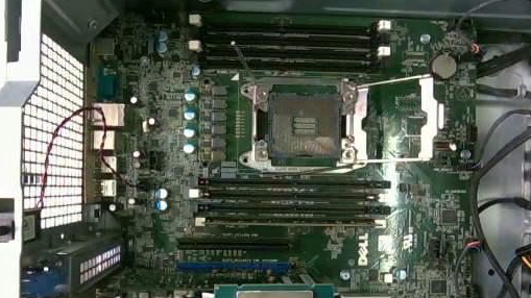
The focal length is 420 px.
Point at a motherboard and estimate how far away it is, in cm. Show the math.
Position in the image: (286, 148)
Opposite edges: (96, 189), (466, 193)
Apparent span = sqrt((466 - 96)**2 + (193 - 189)**2) = 370 px
Physical span ~ 29.8 cm
Distance from the camera = focal length * physical span / apparent span = 420 * 29.8 / 370 = 33.8 cm
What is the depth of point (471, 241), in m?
0.34
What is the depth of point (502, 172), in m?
0.36
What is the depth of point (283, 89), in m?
0.33
